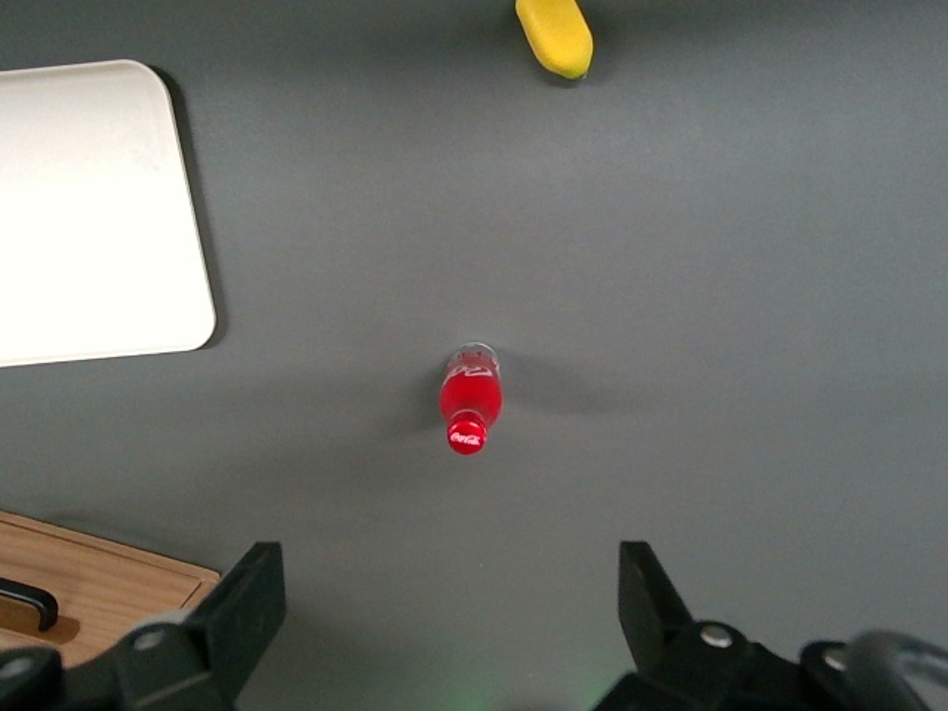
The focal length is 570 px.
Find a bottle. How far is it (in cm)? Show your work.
Position in the image: (471, 399)
Edge pixels: (440, 398), (501, 398)
Apparent span = 501 - 440 = 61 px
Physical span ≈ 5.0 cm
Distance = focal length × physical span / apparent span = 570 × 5.0 / 61 = 46.7 cm
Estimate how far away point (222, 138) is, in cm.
52.3
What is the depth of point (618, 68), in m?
0.51
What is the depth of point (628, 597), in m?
0.13
